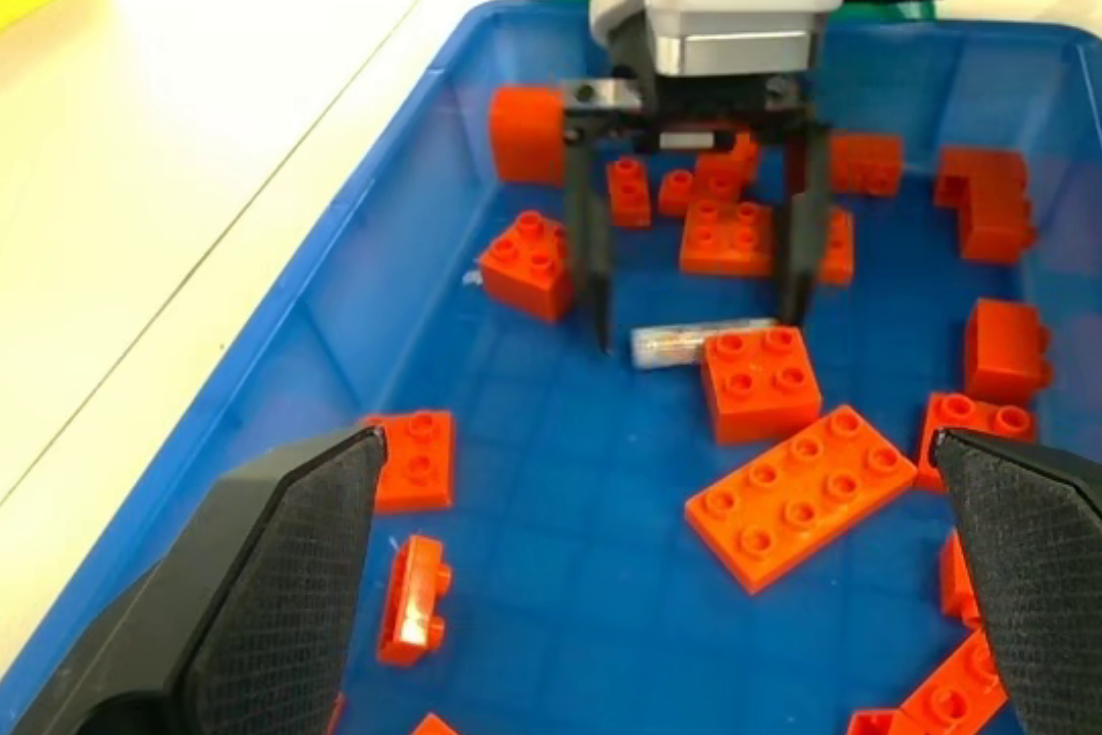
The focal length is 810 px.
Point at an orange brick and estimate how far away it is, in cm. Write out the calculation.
Position in the image: (760, 383)
Edge pixels: (705, 392), (816, 378)
Size in pixels = √((816 - 705)² + (392 - 378)²) = 112 px
Real size ≈ 3.2 cm
Depth = focal length × real size / size in pixels = 810 × 3.2 / 112 = 23.1 cm
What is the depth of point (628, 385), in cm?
26.0
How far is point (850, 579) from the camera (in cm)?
21.3
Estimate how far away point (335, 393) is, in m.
0.239
